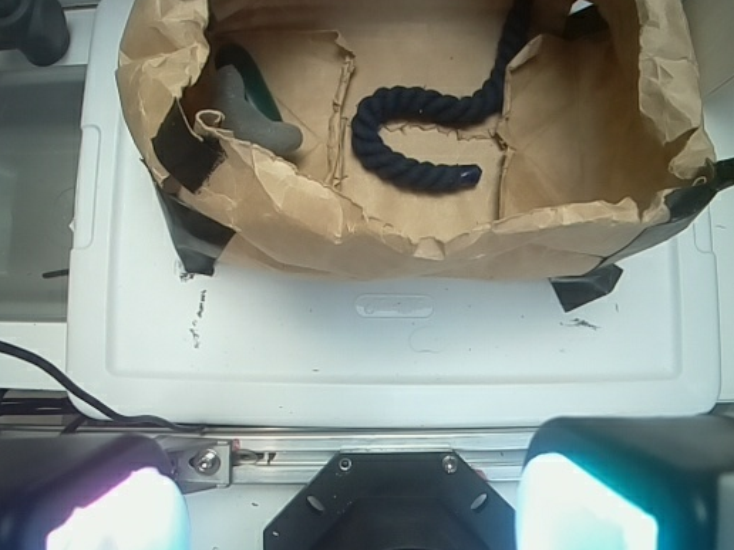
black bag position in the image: Not in this picture.
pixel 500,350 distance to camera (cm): 28.8
